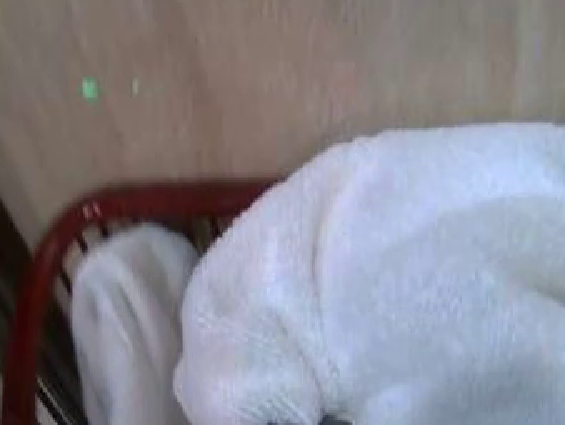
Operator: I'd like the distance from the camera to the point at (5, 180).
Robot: It's about 33.8 cm away.
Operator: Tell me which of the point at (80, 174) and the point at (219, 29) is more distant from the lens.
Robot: It would be the point at (80, 174).
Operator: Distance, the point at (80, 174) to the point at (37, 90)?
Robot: Roughly 4.7 cm.
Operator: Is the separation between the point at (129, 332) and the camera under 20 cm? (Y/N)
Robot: N.
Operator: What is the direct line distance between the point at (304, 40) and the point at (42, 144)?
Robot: ~16.6 cm
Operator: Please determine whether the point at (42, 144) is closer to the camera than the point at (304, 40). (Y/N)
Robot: N.
